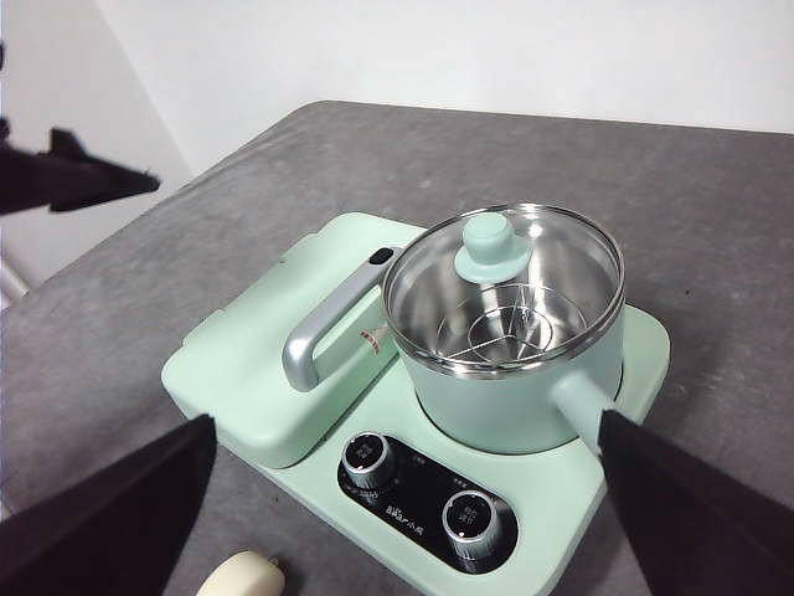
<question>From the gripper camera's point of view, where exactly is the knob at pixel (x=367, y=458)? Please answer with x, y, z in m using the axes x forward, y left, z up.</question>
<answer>(0.374, 0.026, -0.109)</answer>
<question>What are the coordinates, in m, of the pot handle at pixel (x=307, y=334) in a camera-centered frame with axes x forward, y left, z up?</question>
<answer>(0.403, 0.072, -0.028)</answer>
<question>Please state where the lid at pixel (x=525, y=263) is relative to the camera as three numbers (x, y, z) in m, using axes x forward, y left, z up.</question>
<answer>(0.344, -0.073, 0.020)</answer>
